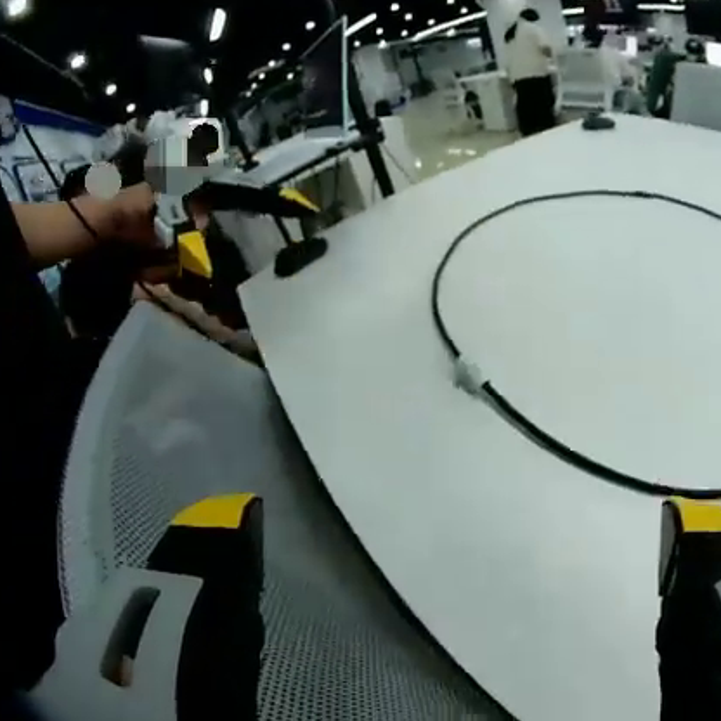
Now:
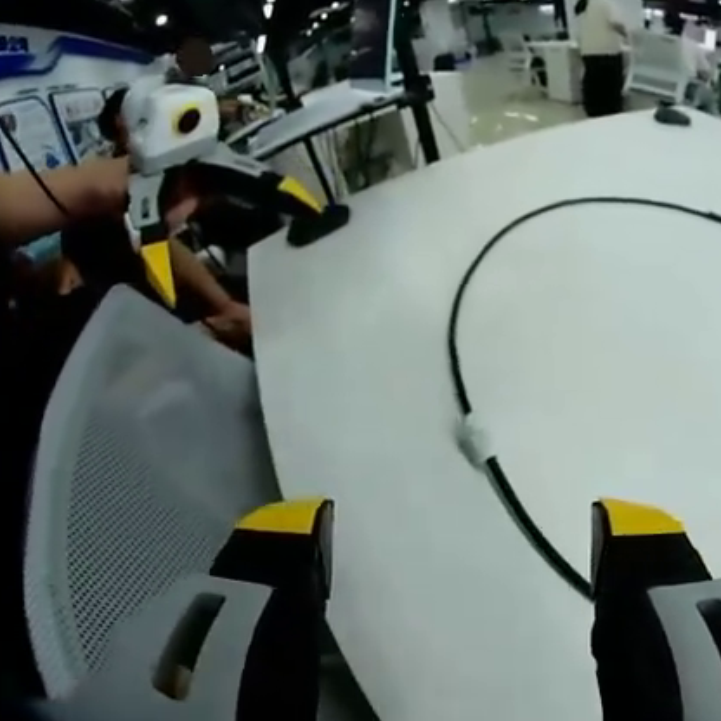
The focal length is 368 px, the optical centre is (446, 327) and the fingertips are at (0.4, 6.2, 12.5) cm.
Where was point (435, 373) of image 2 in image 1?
[427, 344]
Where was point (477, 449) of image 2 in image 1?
[475, 382]
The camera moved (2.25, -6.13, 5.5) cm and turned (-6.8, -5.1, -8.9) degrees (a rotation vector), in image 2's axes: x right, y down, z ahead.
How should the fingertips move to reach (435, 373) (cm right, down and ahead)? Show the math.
Match in image 1: (427, 344)
Lens distortion: small
Corrected for the turn = (427, 344) rotated by (6.8, 5.1, 8.9) degrees = (461, 300)
Shift in y = 300 − 373 = -73 px
Pixels from centre = 300 − 327 = -27 px
Depth = (focal length × move down − pixels from centre × move ahead) / shift = (368 × (-6.13) − (-27) × 5.5) / (-73) = (-2255.84 − (-148.5)) / (-73) = -2107.34 / (-73) = 28.9 cm
Right of the camera = (x − centre x) × depth / focal length = (435 − 446) × 28.9 / 368 = -0.9 cm
Down from the camera = (y − centre y) × depth / focal length = (373 − 327) × 28.9 / 368 = 3.6 cm
From the fingertips = (right, down, depth) − fingertips = (-0.9, 3.6, 28.9) − (0.4, 6.2, 12.5) = (-1.3, -2.6, 16.4) cm
Between the fingers? no
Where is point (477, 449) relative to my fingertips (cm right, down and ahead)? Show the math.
Match in image 1: (475, 382)
Lens distortion: small
Corrected for the turn = (475, 382) rotated by (6.8, 5.1, 8.9) degrees = (502, 345)
Shift in y = 345 − 449 = -104 px
Pixels from centre = 345 − 327 = 18 px
Depth = (focal length × move down − pixels from centre × move ahead) / shift = (368 × (-6.13) − 18 × 5.5) / (-104) = (-2255.84 − 99) / (-104) = -2354.84 / (-104) = 22.6 cm
Right of the camera ≈ 2.0 cm
Down from the camera ≈ 7.8 cm
From the fingertips = (right, down, depth) − fingertips = (2.0, 7.8, 22.6) − (0.4, 6.2, 12.5) = (1.6, 1.6, 10.1) cm
Between the fingers? no
